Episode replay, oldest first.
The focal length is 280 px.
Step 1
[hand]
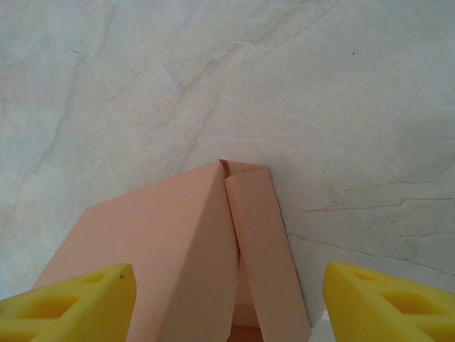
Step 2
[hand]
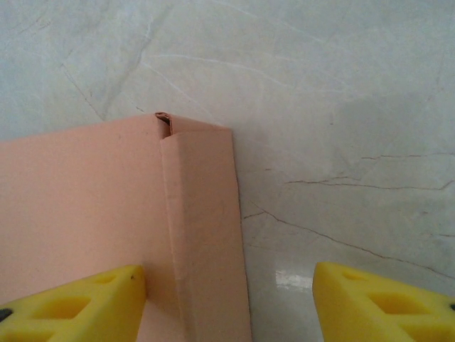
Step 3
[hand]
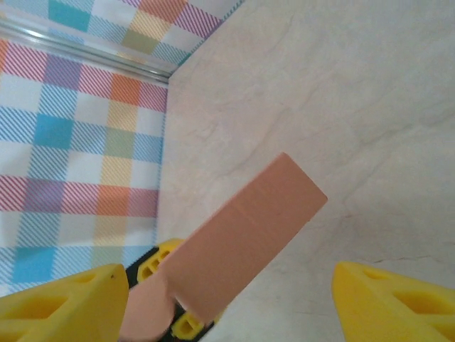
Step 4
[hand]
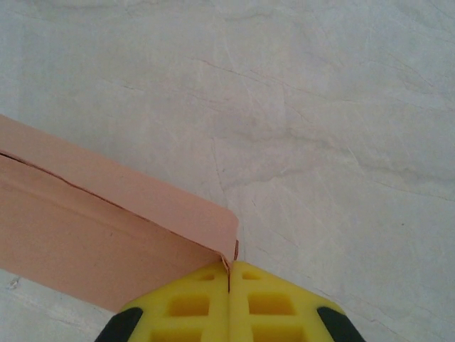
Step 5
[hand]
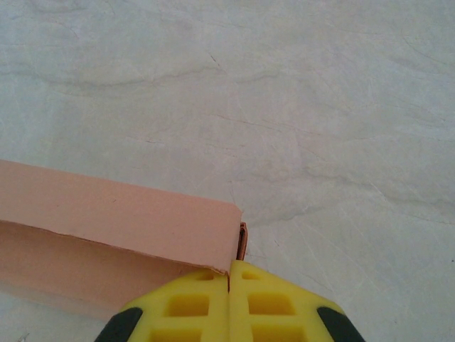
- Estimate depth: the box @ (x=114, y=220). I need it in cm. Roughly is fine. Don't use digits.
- ten centimetres
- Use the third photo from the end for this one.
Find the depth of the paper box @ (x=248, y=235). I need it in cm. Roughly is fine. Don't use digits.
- sixteen centimetres
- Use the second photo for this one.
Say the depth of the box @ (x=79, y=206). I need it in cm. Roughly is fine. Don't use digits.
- ten centimetres
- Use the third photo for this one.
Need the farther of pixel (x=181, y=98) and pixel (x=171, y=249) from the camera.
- pixel (x=181, y=98)
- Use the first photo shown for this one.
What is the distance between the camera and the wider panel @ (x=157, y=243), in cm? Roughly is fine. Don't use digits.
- thirteen centimetres
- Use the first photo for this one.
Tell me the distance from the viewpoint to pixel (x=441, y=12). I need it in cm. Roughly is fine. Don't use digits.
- twelve centimetres
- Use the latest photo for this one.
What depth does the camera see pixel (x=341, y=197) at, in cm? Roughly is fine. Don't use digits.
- twenty-two centimetres
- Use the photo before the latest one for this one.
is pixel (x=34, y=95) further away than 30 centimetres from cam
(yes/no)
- no
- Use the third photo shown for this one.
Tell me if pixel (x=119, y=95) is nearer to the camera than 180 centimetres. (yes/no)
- yes
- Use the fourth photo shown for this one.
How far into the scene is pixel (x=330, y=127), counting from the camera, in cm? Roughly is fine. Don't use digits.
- twenty-three centimetres
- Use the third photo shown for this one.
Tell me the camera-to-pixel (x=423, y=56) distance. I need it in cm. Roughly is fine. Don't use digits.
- twenty-seven centimetres
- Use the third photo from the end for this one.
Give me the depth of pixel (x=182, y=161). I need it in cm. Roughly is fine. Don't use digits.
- seventy-three centimetres
